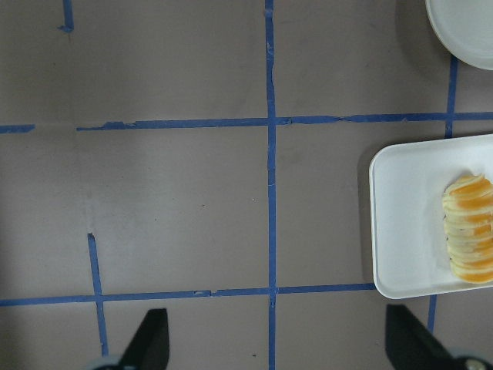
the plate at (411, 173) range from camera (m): 0.49
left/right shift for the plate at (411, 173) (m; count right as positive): 0.21
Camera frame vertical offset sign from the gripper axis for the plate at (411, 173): up
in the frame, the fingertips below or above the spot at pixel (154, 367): above
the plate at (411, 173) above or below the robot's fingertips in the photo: above
